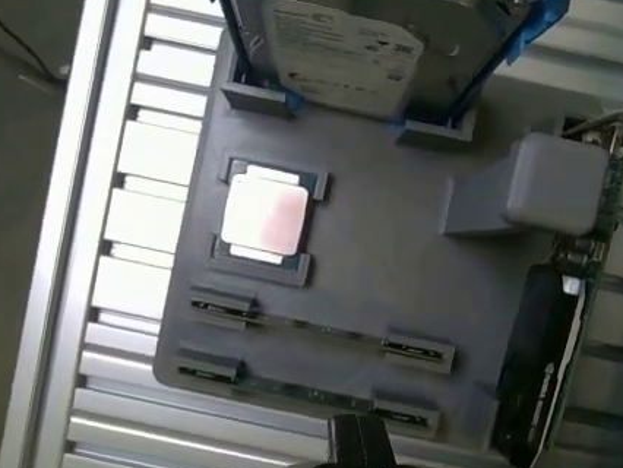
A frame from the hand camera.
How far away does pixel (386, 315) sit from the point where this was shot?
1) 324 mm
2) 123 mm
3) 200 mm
1)
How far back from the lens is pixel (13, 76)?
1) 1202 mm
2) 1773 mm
1)
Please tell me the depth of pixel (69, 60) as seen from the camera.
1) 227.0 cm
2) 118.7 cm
2)
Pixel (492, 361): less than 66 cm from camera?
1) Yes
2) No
1)
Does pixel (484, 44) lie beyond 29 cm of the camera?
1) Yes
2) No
2)
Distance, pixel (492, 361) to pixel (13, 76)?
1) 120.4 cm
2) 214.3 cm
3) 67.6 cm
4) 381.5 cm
1)
